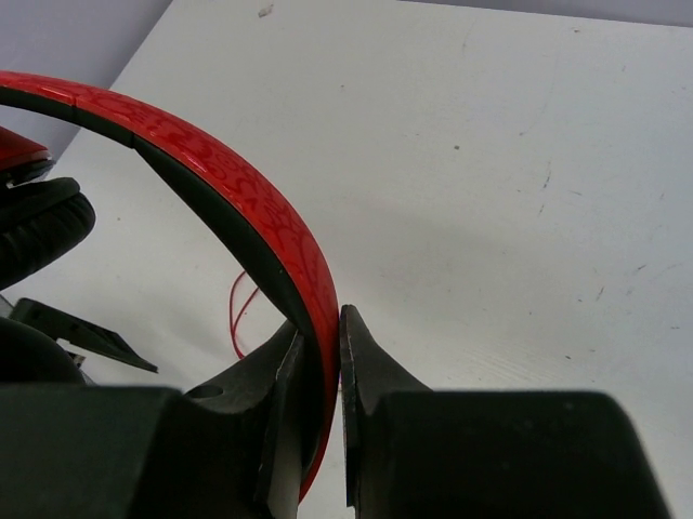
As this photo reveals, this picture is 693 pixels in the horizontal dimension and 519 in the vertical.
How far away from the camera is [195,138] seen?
0.353ft

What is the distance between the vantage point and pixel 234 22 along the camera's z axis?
2.508 feet

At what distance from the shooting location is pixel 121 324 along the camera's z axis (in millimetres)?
596

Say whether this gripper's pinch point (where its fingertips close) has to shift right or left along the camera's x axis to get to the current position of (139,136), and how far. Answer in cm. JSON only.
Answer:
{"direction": "left", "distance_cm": 4.3}

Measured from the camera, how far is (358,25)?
0.648 m

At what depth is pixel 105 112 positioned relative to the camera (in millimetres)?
100

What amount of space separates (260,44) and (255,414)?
77.9 cm

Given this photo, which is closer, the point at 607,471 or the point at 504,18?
the point at 607,471

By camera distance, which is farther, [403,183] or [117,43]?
[117,43]

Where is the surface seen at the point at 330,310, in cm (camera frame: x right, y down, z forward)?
(-0.4, 1.2, 11.7)

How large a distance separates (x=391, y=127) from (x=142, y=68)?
0.562 m

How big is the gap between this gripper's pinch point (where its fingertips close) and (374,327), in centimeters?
32.4

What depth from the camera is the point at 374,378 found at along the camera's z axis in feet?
0.277

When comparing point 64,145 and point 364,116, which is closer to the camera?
point 364,116

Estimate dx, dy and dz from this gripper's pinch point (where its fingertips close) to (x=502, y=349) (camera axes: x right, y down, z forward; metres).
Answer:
(0.159, 0.065, 0.264)

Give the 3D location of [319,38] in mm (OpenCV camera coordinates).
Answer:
(-43, -362, 669)

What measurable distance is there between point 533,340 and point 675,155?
238 millimetres

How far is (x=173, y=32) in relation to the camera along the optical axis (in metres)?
0.823

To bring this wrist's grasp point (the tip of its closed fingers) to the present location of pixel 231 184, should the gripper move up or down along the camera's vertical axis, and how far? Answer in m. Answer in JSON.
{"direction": "up", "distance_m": 0.037}

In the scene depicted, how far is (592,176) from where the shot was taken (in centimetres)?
44.3

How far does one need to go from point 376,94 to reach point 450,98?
0.106 m

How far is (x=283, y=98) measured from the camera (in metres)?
0.648

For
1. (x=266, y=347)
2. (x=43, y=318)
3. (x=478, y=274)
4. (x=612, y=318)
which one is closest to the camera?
(x=266, y=347)

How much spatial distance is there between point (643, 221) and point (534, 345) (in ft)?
0.537

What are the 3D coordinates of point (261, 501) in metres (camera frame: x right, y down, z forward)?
(-0.015, 0.040, 0.072)

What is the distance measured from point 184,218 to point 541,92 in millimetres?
508

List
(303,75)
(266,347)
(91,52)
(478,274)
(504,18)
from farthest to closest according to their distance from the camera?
(91,52), (303,75), (504,18), (478,274), (266,347)
